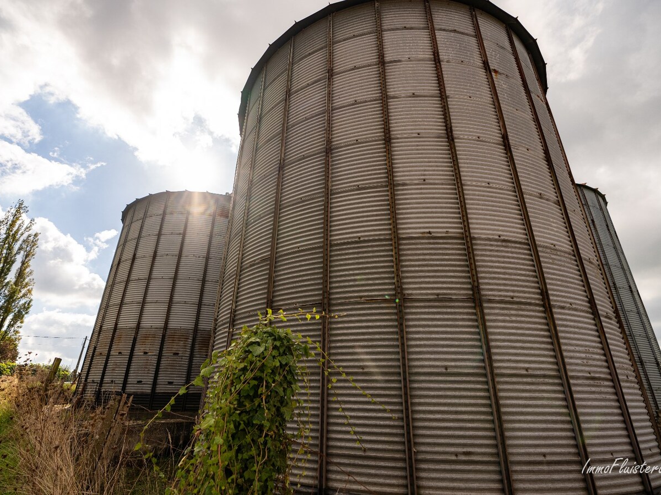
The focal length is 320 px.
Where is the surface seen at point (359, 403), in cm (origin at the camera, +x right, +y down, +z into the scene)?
(53, 291, 601)

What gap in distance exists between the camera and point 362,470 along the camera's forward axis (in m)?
5.57

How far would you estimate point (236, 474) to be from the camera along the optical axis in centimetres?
287

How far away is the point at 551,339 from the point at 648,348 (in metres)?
15.8

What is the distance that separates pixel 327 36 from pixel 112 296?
1822cm

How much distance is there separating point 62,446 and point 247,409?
14.6ft

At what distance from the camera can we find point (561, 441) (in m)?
5.51

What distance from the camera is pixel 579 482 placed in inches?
208

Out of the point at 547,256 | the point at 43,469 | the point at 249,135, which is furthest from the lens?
the point at 249,135

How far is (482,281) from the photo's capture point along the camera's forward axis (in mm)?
6541

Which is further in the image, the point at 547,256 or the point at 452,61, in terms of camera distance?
the point at 452,61

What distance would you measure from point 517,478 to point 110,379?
18110mm

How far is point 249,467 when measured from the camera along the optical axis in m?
3.09

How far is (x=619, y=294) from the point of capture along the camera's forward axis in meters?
17.2

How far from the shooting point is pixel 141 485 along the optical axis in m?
7.03

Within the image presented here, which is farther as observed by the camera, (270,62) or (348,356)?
(270,62)

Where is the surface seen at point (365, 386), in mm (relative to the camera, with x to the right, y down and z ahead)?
(643, 2597, 6054)

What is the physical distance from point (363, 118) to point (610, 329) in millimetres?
7631

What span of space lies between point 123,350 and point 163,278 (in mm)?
4144

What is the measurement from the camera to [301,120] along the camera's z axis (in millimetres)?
9680

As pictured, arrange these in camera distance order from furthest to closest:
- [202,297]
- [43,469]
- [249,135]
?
[202,297] → [249,135] → [43,469]

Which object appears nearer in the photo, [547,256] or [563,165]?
[547,256]

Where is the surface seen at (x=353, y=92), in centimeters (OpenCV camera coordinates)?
(64, -433, 907)
